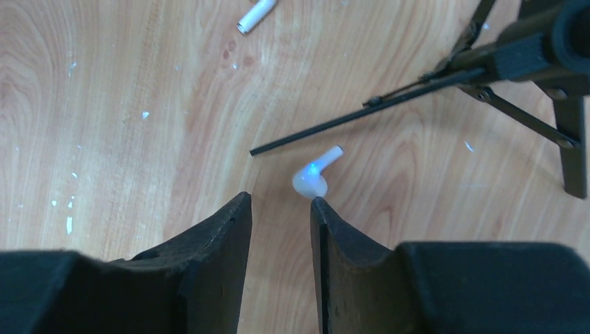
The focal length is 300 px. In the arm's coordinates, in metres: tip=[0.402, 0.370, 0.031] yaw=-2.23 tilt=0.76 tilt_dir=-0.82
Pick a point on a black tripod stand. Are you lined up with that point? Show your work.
Black tripod stand: at (537, 53)
Spot straight below the gripper: (278, 195)
Offset right in the picture ≈ 0.075 m
Offset up in the picture ≈ 0.058 m
Picture right, in the arm's axes = (cos(yaw), sin(yaw)) = (cos(-2.23), sin(-2.23)) = (-0.612, -0.790)
Picture up, in the arm's axes = (-sin(yaw), cos(yaw)) = (0.790, -0.612)
Move = offset right × picture right + offset up × picture up = 0.075 × (-0.612, -0.790) + 0.058 × (0.790, -0.612) = (0.000, -0.095) m
Goal = tip + move = (0.402, 0.370) + (0.000, -0.095) = (0.402, 0.275) m
Length of the move = √(0.000² + (-0.095)²) = 0.095 m
Lined up (within 0.02 m)? 0.095 ≥ 0.02, so no
